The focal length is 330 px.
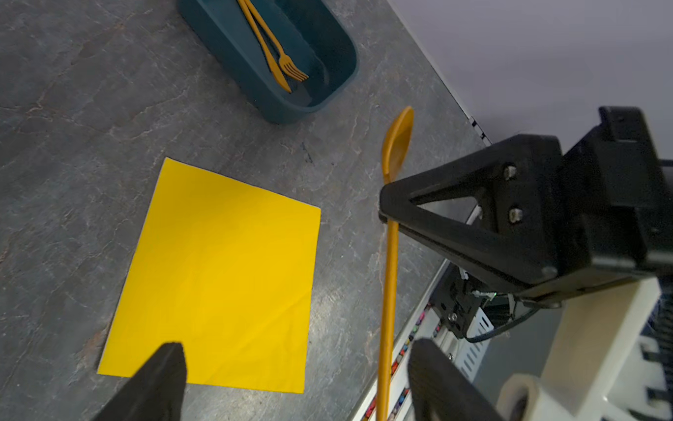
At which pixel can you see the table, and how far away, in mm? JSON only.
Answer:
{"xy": [18, 86], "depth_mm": 278}

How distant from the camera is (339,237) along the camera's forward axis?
453 mm

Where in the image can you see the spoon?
(389, 281)

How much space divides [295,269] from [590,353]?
29.3cm

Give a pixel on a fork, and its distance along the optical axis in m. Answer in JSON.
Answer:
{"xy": [293, 69], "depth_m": 0.457}

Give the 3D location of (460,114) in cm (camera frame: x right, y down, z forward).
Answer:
(23.4, -17.5, 66.3)

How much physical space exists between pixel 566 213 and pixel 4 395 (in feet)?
1.313

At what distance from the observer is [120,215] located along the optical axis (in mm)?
311

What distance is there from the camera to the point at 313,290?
1.370 ft

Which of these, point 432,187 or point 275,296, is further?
point 275,296

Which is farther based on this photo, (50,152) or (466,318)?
(466,318)

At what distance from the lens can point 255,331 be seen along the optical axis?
0.366 m

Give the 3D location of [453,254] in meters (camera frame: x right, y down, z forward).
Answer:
(0.060, 0.021, 0.190)

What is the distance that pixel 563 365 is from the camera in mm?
168

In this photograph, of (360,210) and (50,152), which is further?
(360,210)

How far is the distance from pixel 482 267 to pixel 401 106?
439mm

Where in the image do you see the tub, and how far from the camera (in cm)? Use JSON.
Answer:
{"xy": [217, 46], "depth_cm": 37.0}

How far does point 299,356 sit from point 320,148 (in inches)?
9.68

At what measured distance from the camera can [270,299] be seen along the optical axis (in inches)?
15.04

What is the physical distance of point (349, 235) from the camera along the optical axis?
18.23 inches

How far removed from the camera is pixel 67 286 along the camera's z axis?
279mm
